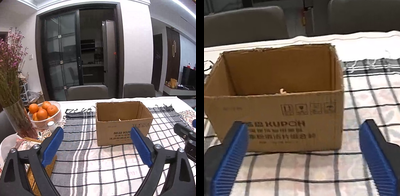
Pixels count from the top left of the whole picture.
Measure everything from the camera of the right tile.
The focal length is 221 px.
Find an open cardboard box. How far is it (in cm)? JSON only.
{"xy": [278, 114], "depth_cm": 33.4}
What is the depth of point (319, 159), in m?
0.38
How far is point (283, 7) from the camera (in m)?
3.28
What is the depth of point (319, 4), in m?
1.78
